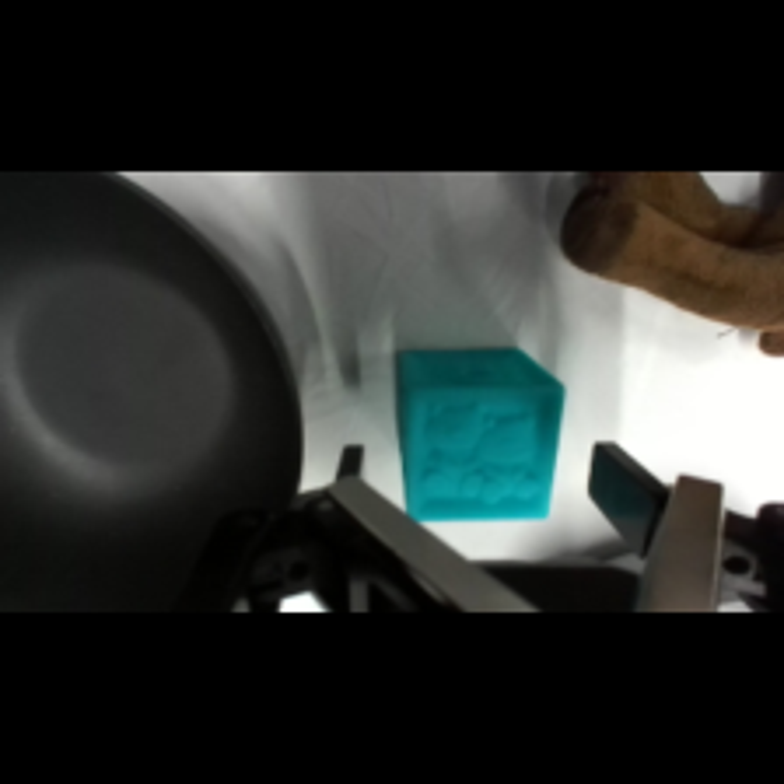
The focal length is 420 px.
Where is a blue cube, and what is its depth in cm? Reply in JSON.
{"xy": [481, 432], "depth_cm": 15.1}
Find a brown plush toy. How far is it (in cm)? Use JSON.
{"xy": [666, 236], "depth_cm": 14.5}
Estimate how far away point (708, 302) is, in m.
0.150
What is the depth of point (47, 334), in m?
0.180
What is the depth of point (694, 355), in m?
0.194
